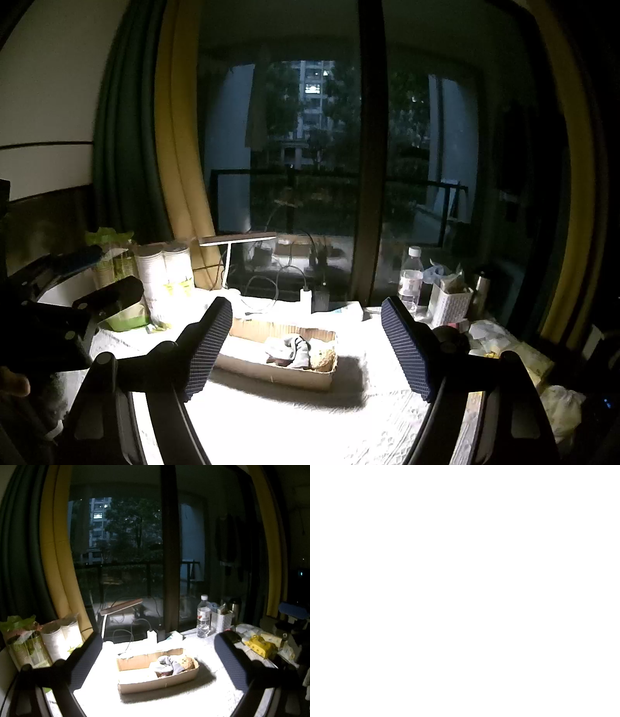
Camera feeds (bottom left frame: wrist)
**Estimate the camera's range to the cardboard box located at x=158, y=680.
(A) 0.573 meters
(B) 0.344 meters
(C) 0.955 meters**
B

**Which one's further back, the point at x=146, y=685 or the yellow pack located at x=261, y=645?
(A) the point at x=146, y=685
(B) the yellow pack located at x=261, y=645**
B

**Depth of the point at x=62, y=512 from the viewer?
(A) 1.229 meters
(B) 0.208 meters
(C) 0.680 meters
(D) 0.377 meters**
D

